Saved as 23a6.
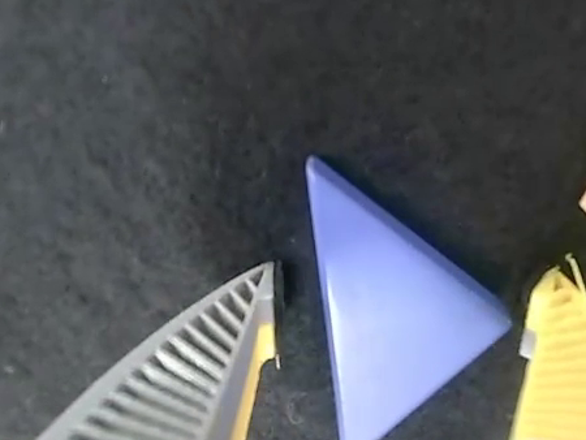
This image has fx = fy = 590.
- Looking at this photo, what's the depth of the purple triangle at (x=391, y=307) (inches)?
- I'd estimate 4.3 in.
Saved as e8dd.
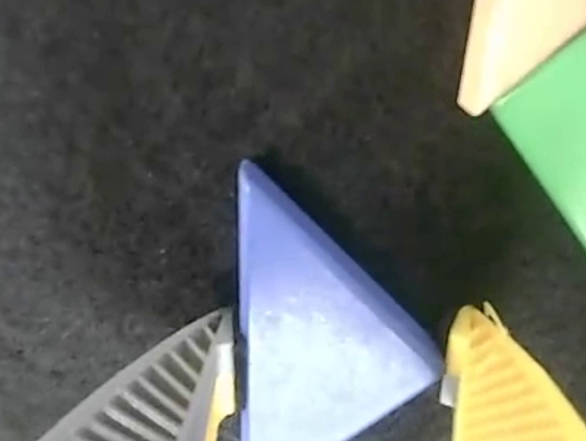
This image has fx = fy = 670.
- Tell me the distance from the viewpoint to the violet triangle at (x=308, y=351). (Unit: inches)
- Depth: 4.2 in.
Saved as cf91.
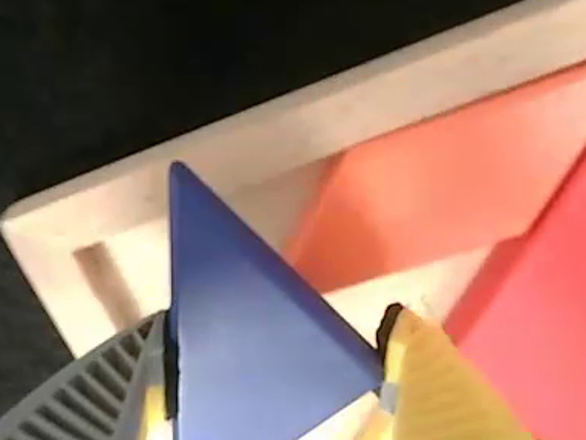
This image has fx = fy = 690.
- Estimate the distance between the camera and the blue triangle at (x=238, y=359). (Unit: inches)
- The camera is 4.3 in from the blue triangle at (x=238, y=359).
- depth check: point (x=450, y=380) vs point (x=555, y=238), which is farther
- My answer is point (x=555, y=238).
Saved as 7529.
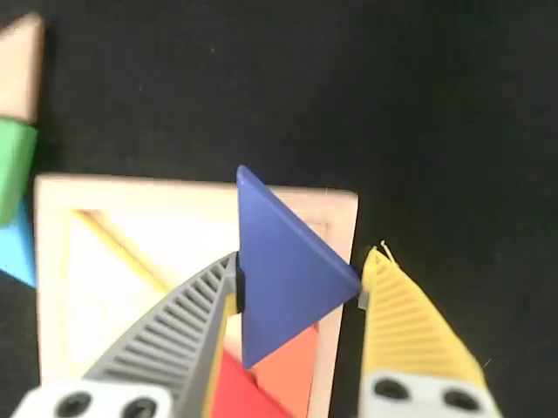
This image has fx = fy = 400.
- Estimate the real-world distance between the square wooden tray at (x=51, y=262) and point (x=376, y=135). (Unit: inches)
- Roughly 5.4 in in a straight line.
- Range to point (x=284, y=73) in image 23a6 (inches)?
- Its depth is about 3.8 in.
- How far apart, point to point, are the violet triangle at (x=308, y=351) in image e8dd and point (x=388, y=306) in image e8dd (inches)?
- That's roughly 0.6 in.
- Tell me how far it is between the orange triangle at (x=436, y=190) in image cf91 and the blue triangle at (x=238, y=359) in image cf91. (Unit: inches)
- It's about 1.8 in.
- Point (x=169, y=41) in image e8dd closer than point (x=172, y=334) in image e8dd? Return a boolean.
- True
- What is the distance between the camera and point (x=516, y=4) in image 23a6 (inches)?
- 3.5 in or so.
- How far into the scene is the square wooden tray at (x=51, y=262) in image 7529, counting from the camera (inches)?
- Its depth is about 5.9 in.
